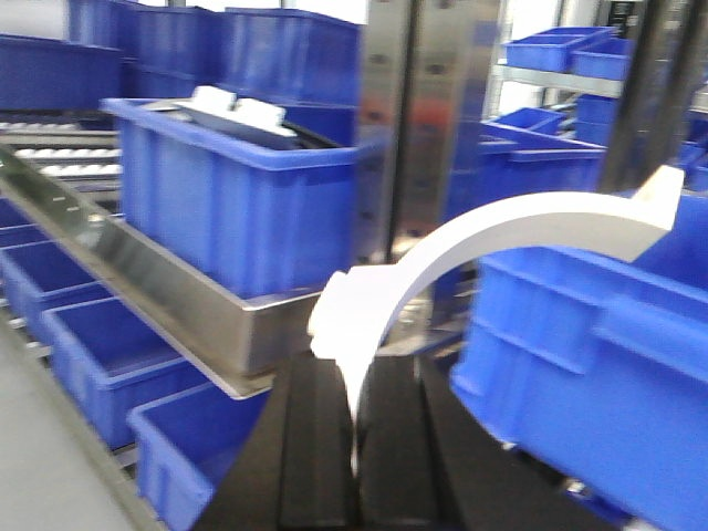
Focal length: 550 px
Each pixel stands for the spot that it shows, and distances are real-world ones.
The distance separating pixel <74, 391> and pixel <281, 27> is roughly 0.846 meters.
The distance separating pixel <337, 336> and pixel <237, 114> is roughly 0.534 meters.
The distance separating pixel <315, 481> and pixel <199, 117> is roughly 0.598 meters.
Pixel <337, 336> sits 0.124 meters from the camera.
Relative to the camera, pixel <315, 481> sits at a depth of 0.079 meters.
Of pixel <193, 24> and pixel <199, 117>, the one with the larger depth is pixel <193, 24>.
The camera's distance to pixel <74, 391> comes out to 1.158 meters.
